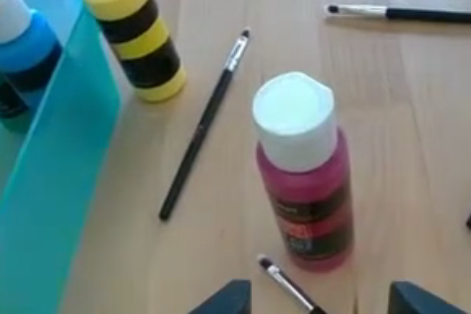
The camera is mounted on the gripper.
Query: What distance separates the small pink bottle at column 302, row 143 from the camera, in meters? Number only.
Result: 0.17
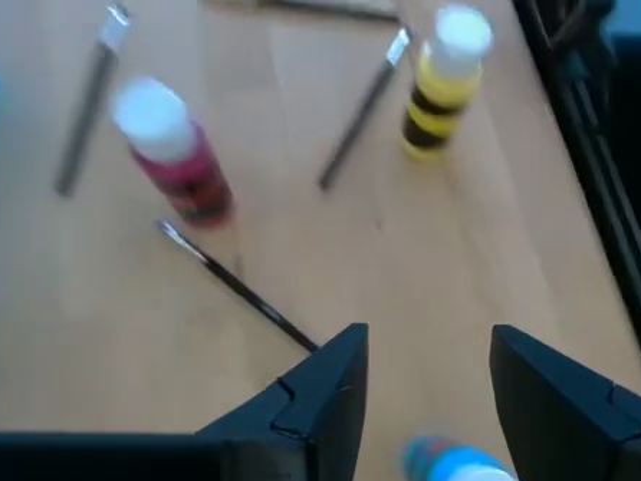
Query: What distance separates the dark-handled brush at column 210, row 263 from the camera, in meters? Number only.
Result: 0.27
